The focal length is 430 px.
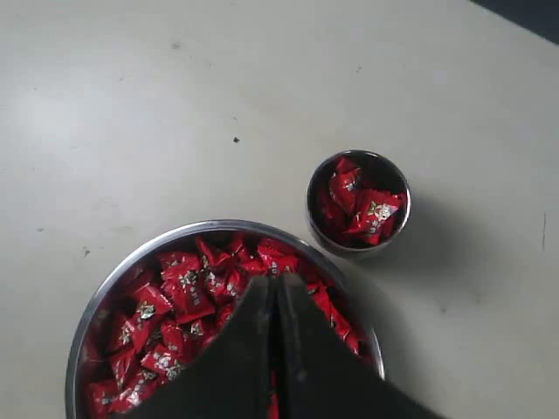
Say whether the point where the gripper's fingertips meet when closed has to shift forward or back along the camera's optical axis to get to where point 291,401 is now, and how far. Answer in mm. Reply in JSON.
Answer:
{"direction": "back", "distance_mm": 57}

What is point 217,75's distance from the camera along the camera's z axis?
1.283 feet

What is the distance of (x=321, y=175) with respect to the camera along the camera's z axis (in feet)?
0.931

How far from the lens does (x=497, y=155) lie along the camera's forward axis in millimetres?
340

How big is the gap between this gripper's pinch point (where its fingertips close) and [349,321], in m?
0.208

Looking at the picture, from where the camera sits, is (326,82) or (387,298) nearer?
(387,298)

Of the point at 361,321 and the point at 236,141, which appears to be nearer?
the point at 361,321

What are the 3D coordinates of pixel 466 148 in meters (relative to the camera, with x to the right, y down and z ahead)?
(0.150, -0.034, 0.345)

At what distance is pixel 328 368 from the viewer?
73mm

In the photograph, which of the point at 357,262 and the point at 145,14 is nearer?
the point at 357,262

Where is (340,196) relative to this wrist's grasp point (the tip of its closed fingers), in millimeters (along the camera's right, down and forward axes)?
(41, -28, 163)

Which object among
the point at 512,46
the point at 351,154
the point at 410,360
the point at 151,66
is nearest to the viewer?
the point at 351,154

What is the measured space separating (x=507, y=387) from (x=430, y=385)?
0.053 m

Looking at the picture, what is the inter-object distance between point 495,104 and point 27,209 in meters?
0.415

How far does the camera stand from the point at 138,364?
334 mm

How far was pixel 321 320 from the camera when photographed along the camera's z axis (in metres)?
0.090

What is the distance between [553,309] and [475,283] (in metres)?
0.055

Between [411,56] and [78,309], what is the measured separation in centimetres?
35.6

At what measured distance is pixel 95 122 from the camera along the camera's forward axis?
0.402 meters

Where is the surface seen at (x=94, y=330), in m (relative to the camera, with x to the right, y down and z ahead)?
(-0.142, 0.108, 0.335)

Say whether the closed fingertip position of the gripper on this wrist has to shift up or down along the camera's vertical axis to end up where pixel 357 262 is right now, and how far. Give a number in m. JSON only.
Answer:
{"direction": "down", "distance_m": 0.025}

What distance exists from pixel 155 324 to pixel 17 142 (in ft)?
0.748

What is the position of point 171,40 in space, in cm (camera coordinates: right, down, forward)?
(-9.9, -14.1, 40.5)

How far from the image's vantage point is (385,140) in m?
0.356

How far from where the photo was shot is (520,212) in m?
0.331

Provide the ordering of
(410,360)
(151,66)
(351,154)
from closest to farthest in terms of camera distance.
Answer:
(351,154)
(410,360)
(151,66)

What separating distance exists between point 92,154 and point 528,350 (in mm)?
390
